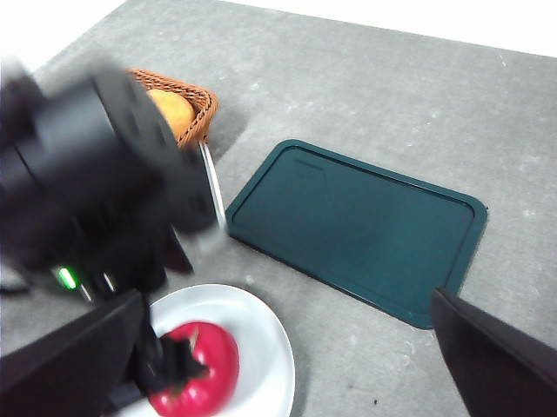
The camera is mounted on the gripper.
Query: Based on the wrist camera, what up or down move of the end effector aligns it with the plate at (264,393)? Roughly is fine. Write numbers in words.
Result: down: eight inches
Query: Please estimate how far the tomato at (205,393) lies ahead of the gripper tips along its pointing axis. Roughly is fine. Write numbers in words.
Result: five inches
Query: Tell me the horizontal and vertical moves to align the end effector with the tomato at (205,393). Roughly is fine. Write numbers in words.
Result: left: three inches and down: seven inches
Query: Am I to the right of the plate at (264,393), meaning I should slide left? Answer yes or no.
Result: yes
